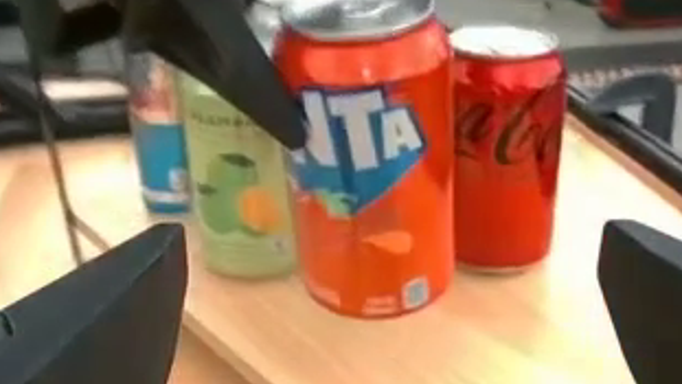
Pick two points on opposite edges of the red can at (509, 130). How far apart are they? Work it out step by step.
Actual size ~ 12.8 cm
Opposite edges: (508, 26), (511, 268)
Apparent size = sqrt((511 - 508)**2 + (268 - 26)**2) = 242 px
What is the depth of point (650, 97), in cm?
66.9
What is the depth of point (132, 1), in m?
0.247
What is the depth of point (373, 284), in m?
0.265
